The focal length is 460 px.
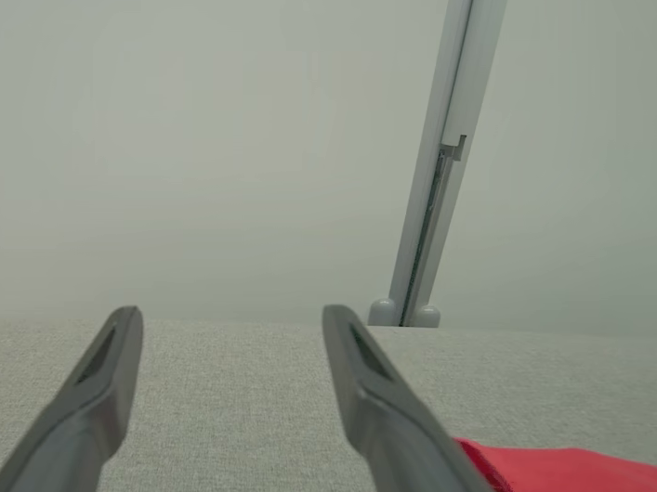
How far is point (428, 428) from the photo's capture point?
0.243 ft

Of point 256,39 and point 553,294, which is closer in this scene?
point 256,39

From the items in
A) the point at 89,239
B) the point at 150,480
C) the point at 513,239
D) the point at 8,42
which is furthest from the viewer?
the point at 513,239

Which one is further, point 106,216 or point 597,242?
point 597,242

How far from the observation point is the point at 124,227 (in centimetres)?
66.9

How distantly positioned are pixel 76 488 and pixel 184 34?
0.640 metres

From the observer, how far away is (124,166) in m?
0.638

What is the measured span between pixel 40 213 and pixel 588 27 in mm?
798

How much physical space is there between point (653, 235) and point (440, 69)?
1.398 ft

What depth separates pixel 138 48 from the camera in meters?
0.589

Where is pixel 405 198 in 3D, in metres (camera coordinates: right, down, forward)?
(0.113, -0.071, 0.721)

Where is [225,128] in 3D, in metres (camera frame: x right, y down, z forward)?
(-0.145, -0.167, 0.644)

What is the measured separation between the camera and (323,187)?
2.283ft

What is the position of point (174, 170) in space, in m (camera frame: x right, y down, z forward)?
(-0.224, -0.113, 0.651)

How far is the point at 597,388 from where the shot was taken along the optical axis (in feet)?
1.228

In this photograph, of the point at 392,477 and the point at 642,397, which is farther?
the point at 642,397

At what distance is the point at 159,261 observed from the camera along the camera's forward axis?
2.285 ft

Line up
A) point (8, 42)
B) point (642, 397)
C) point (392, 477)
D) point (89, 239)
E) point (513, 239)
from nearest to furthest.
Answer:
point (392, 477) < point (642, 397) < point (8, 42) < point (89, 239) < point (513, 239)

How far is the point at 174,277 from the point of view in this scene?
2.332 feet

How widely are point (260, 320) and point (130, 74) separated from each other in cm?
42.4

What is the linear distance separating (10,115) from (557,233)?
32.44 inches

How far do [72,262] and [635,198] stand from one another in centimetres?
86.2

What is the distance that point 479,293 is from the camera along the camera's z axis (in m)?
0.782
